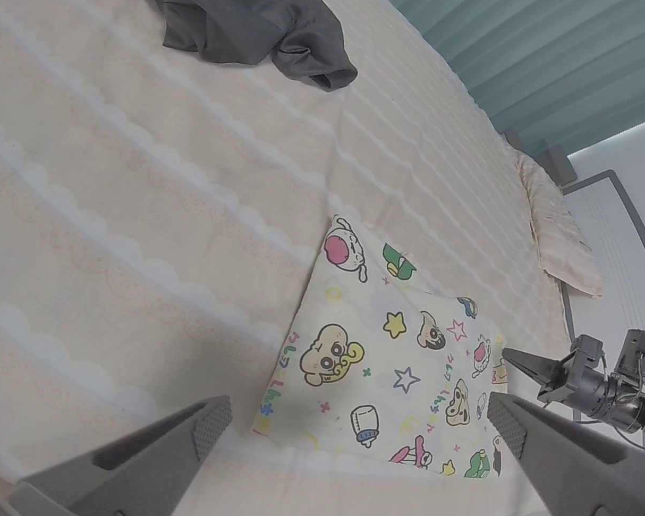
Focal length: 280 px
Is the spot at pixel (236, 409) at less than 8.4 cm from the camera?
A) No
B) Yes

A

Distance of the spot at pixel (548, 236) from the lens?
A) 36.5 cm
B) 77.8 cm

B

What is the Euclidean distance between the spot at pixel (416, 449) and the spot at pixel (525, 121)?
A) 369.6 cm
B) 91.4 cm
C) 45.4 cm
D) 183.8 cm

D

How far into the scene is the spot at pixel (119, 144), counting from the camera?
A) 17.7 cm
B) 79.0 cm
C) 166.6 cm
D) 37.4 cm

A

